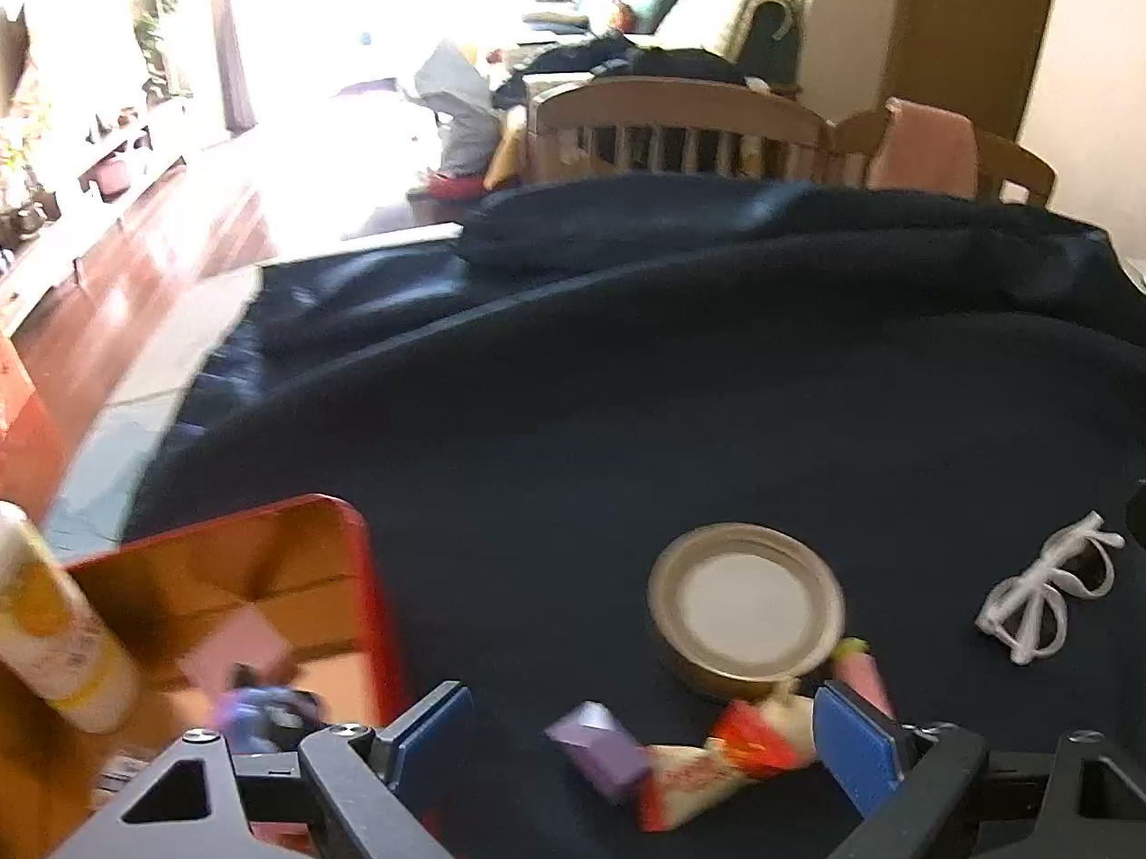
(1) If the image were rotated 180 degrees, which side of the purple block at pixel (588, 734) would the yellow-and-white bottle at pixel (87, 656) be on, left or right?
Solution: Right
(2) If you number the objects in this photo along a horizontal line so that the yellow-and-white bottle at pixel (87, 656) gets a larger number than the round tan lid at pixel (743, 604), do you start counting from the right or left?
Solution: Right
(3) Sorting the round tan lid and the purple block at pixel (588, 734) by pixel row counted from the top, largest first, which ends up first in the list: the round tan lid or the purple block at pixel (588, 734)?
Solution: The purple block
(4) If you spun the picture half a turn, which of the purple block at pixel (588, 734) or the round tan lid would sit lower in the frame?
Solution: The round tan lid
